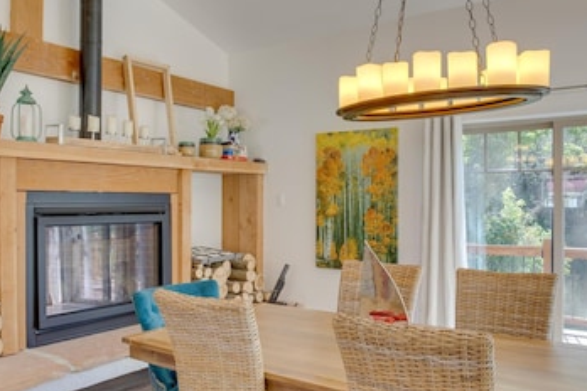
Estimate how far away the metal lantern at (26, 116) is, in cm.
339.5
